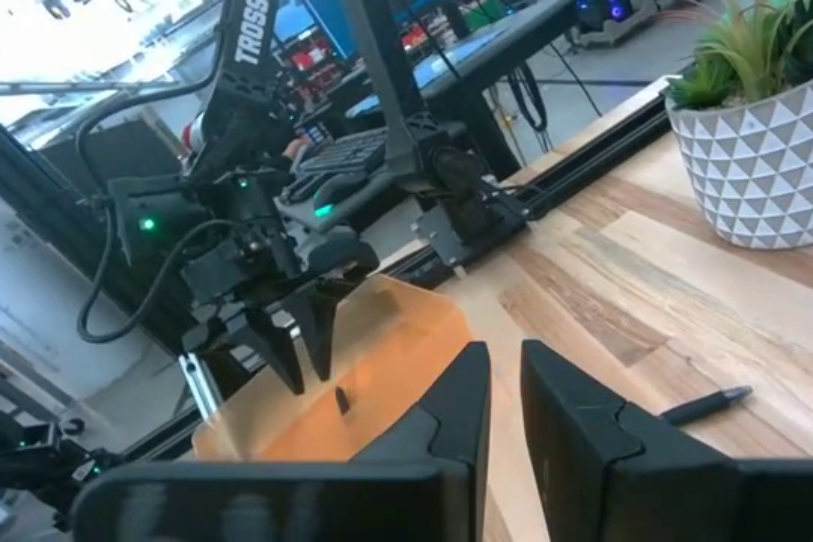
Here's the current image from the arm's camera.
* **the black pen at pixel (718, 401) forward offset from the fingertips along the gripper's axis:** 6.2 inches
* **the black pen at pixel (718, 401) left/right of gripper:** Right
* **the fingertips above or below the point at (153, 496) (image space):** Above
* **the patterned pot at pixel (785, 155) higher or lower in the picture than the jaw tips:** Higher
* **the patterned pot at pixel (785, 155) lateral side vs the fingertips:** Right
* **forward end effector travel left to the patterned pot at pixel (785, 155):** 9.5 inches
